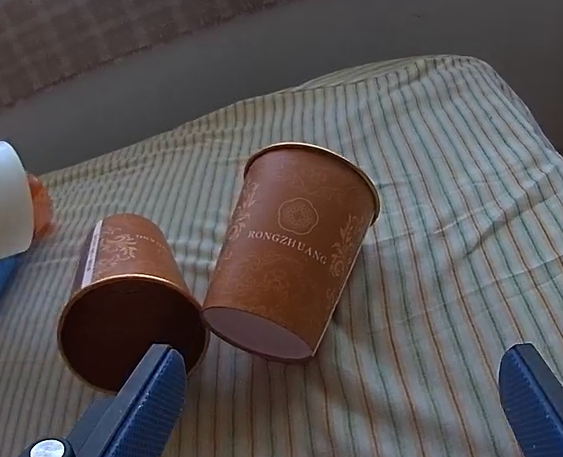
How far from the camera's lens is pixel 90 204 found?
0.393 m

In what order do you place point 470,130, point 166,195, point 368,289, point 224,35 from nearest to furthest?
point 368,289 → point 470,130 → point 166,195 → point 224,35

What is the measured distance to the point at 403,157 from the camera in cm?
31.4

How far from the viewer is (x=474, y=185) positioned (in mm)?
274

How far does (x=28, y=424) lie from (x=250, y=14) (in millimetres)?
431

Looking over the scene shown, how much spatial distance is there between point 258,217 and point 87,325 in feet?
0.331

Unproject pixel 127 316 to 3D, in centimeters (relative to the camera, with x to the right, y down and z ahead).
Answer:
(-7.7, 4.3, 23.5)

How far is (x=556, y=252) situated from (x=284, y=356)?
14.3 centimetres

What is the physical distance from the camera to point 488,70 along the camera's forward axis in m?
0.382

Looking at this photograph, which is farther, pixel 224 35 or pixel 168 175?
pixel 224 35

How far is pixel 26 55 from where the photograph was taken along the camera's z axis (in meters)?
0.485

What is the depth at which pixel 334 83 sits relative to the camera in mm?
408

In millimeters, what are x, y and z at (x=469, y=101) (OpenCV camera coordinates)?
(140, -96, 344)

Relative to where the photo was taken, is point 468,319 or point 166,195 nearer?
point 468,319

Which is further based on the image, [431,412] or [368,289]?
[368,289]

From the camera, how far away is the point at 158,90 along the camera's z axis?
0.526 metres

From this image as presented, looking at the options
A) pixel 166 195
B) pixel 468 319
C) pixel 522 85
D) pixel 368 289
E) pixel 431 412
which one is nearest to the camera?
pixel 431 412

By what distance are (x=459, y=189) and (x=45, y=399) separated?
0.270 m

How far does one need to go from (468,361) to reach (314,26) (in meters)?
0.413

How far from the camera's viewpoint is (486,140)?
1.000 feet

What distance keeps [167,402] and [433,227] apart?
193mm

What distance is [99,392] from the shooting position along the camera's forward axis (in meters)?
0.222

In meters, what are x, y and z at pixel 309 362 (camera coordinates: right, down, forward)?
(0.012, 0.060, 0.217)
